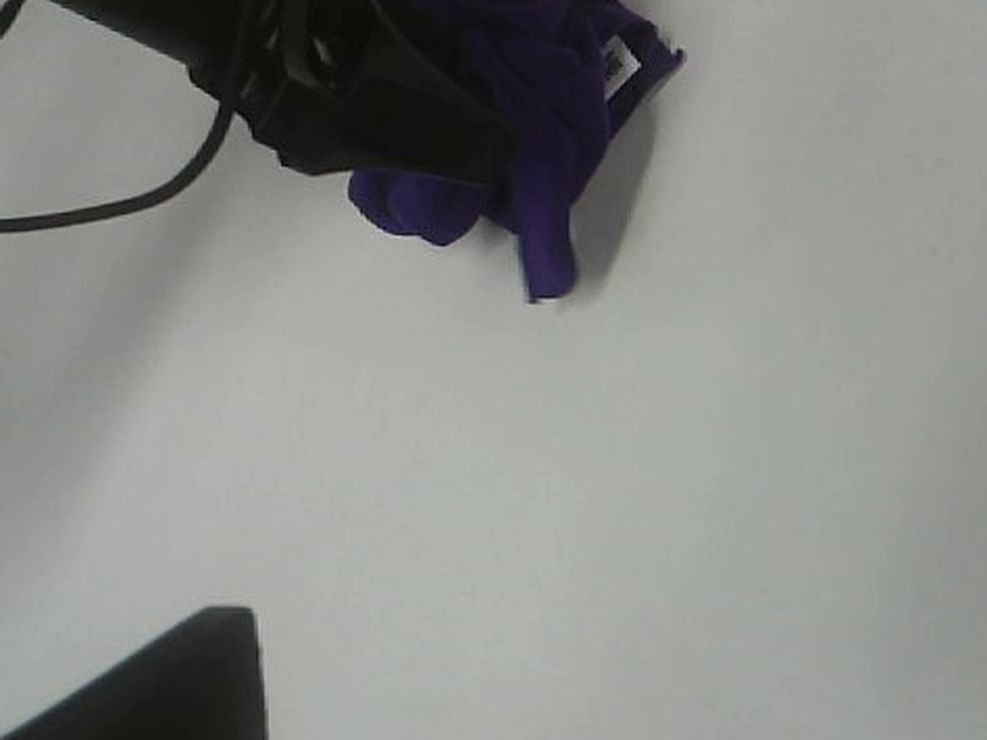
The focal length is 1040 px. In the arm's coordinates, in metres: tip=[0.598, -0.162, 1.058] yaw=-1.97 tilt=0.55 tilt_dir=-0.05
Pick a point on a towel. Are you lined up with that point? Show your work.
Towel: at (502, 86)
Going straight down, the gripper lands at: (776, 594)
Error right in the picture ≈ -0.104 m
Error up in the picture ≈ 0.203 m
Picture right, in the arm's axes = (cos(yaw), sin(yaw)) = (cos(-1.97), sin(-1.97)) = (-0.389, -0.921)
Picture up, in the arm's axes = (-sin(yaw), cos(yaw)) = (0.921, -0.389)
Move = error right × picture right + error up × picture up = -0.104 × (-0.389, -0.921) + 0.203 × (0.921, -0.389) = (0.227, 0.017) m
New position = tip + move = (0.598, -0.162) + (0.227, 0.017) = (0.825, -0.145) m
Distance to move = √(0.227² + 0.017²) = 0.228 m
Lined up (within 0.02 m)? 0.228 ≥ 0.02, so no
